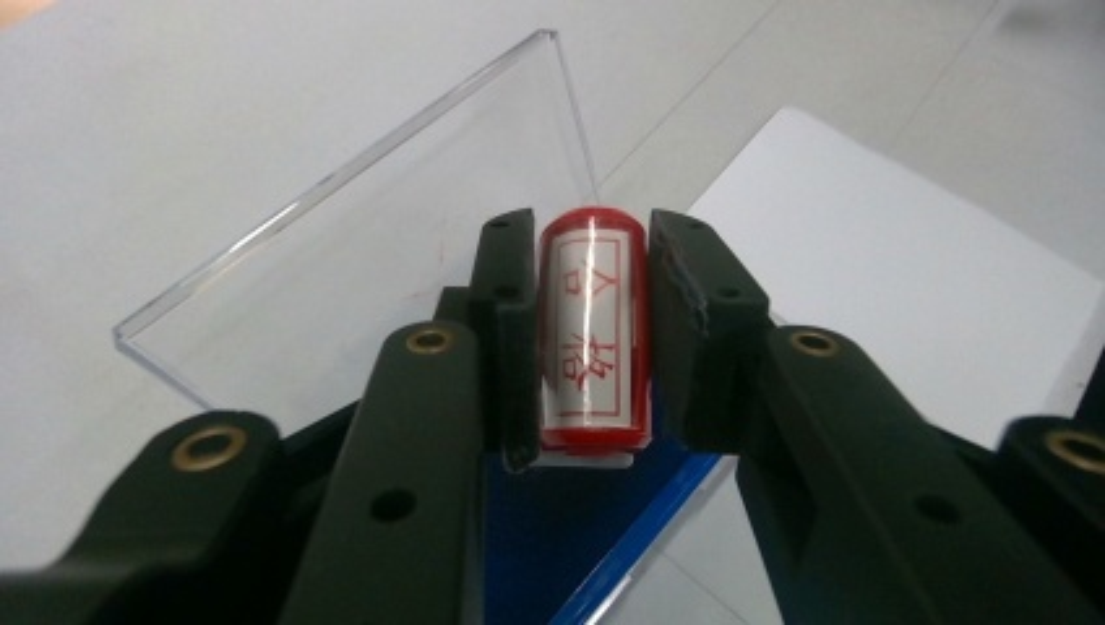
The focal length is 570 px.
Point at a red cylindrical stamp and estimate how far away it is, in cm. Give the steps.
Pixel: (595, 423)
Edge pixels: (591, 206), (597, 454)
Span in pixels = √((597 - 591)² + (454 - 206)²) = 248 px
True span ≈ 4.7 cm
Distance = focal length · true span / span in pixels = 570 · 4.7 / 248 = 10.8 cm
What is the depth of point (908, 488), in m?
0.055
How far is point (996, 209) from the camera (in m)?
0.250
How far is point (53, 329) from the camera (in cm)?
22.0
